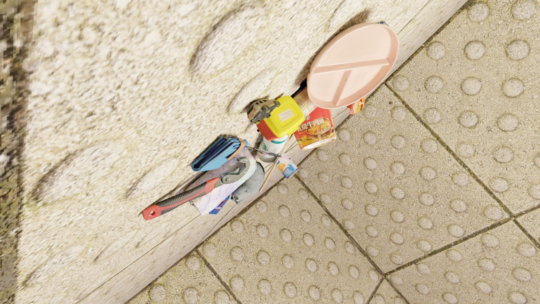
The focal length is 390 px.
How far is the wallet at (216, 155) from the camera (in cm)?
84.1
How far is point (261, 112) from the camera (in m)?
0.759
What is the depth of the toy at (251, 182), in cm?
121.2
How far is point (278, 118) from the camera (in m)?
0.840
